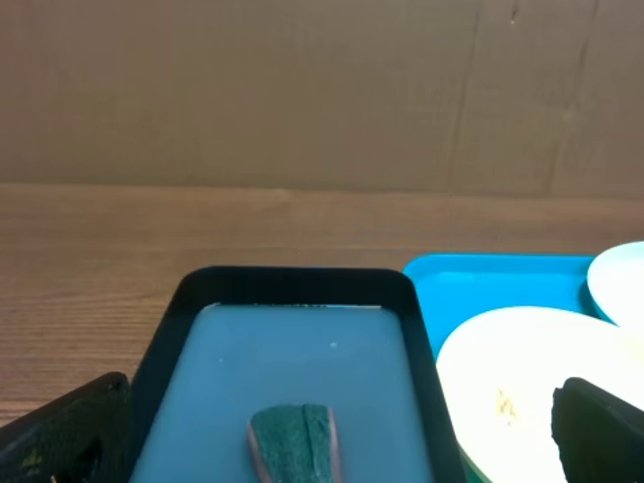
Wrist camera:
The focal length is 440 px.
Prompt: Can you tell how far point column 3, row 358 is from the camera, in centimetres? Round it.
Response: The depth is 33 centimetres.

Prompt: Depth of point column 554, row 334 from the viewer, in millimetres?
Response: I'd say 337 millimetres.

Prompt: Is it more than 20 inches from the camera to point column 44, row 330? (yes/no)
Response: no

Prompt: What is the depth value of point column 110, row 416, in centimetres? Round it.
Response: Around 9 centimetres.

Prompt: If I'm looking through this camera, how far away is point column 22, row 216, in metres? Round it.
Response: Roughly 0.54 metres.

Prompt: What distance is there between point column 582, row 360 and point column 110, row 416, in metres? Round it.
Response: Just about 0.34 metres.

